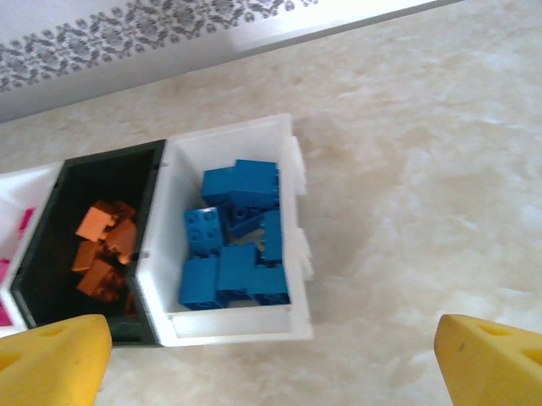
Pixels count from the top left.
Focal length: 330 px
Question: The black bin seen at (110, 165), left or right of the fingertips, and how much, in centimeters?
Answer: 16.3 to the left

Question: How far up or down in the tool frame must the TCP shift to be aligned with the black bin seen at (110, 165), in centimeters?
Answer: 3.6 down

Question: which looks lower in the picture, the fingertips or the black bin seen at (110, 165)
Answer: the fingertips

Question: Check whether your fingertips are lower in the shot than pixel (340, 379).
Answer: no

